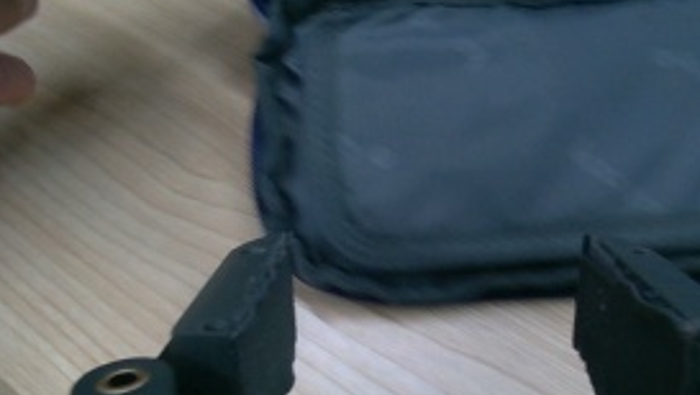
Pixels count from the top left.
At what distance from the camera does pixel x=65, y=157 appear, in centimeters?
Around 22.5 cm.
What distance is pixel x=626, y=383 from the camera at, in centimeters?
Around 7.8 cm.
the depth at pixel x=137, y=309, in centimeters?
Around 17.8 cm.
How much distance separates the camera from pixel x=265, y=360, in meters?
Around 0.079 m.
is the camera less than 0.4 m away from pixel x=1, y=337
Yes.
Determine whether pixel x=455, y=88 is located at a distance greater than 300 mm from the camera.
No.
